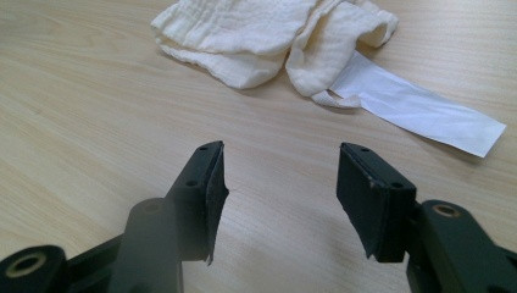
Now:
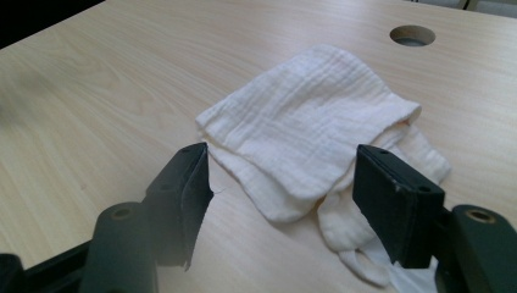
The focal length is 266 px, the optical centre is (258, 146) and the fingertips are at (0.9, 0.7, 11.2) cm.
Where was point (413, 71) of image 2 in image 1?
out of view
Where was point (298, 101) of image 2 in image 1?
out of view
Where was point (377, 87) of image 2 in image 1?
out of view
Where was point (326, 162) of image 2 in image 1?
[286, 22]
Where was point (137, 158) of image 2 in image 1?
[95, 78]
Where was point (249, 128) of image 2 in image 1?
[207, 26]
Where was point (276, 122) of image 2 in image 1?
[232, 12]
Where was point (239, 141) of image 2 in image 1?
[199, 37]
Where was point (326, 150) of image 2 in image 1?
[283, 14]
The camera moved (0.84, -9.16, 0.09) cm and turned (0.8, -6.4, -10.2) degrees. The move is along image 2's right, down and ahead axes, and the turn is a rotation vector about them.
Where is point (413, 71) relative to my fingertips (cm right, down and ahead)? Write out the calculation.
In image 1: out of view, so can't triangulate
Estimated depth ~ 27.5 cm
Right of the camera ~ 16.3 cm
Down from the camera ~ -7.8 cm
From the fingertips = (right, down, depth) - fingertips = (16.3, -7.8, 27.5) - (0.9, 0.7, 11.2) = (15.4, -8.5, 16.3) cm
Is that point where the fingertips would close? no
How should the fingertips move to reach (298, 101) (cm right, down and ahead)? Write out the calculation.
In image 1: out of view, so can't triangulate
Estimated depth ~ 22.4 cm
Right of the camera = (x - centre x) * depth / focal length = (298 - 258) * 22.4 / 266 = 3.4 cm
Down from the camera = (y - centre y) * depth / focal length = (101 - 146) * 22.4 / 266 = -3.8 cm
From the fingertips = (right, down, depth) - fingertips = (3.4, -3.8, 22.4) - (0.9, 0.7, 11.2) = (2.5, -4.5, 11.2) cm
Is that point where the fingertips would close? no
